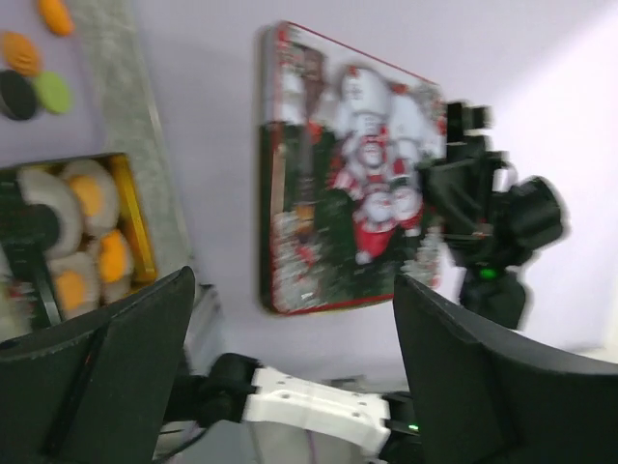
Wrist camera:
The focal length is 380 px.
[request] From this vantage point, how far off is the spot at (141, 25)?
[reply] Around 66.0 cm.
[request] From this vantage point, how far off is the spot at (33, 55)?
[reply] Around 38.3 cm.
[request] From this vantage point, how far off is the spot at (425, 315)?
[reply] Around 10.8 cm.
